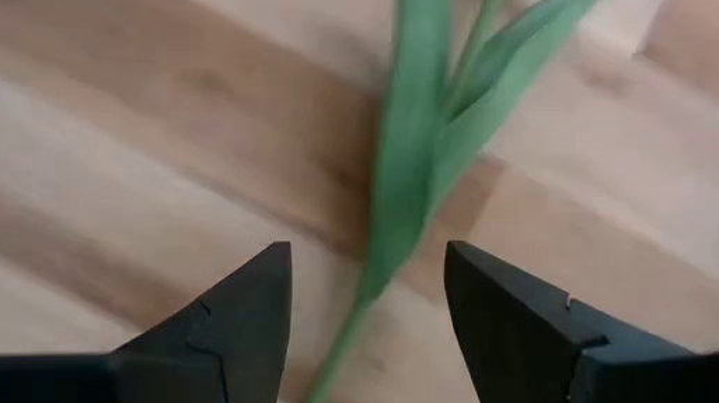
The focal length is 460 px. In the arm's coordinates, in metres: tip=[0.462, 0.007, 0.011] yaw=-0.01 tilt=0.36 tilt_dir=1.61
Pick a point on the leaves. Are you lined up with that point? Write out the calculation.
Leaves: pixel (437, 126)
Spot straight below the gripper: (373, 253)
Offset right in the image ≈ 0.016 m
Offset up in the image ≈ 0.033 m
Image right, in the arm's axes = (cos(yaw), sin(yaw)) = (cos(-0.01), sin(-0.01)) = (1.000, -0.010)
Image up, in the arm's axes = (-sin(yaw), cos(yaw)) = (0.010, 1.000)
Move = offset right × image right + offset up × image up = 0.016 × (1.000, -0.010) + 0.033 × (0.010, 1.000) = (0.016, 0.033) m
Goal = tip + move = (0.462, 0.007) + (0.016, 0.033) = (0.478, 0.040) m
Distance to move = √(0.016² + 0.033²) = 0.037 m
Lined up (within 0.02 m)? 0.037 ≥ 0.02, so no
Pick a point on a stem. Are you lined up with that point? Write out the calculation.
Stem: pixel (345, 329)
Spot straight below the gripper: (373, 253)
Offset right in the image ≈ -0.008 m
Offset up in the image ≈ -0.022 m
Image right, in the arm's axes = (cos(yaw), sin(yaw)) = (cos(-0.01), sin(-0.01)) = (1.000, -0.010)
Image up, in the arm's axes = (-sin(yaw), cos(yaw)) = (0.010, 1.000)
Move = offset right × image right + offset up × image up = -0.008 × (1.000, -0.010) + (-0.022) × (0.010, 1.000) = (-0.008, -0.022) m
Goal = tip + move = (0.462, 0.007) + (-0.008, -0.022) = (0.454, -0.015) m
Distance to move = √((-0.008)² + (-0.022)²) = 0.023 m
Lined up (within 0.02 m)? 0.023 ≥ 0.02, so no
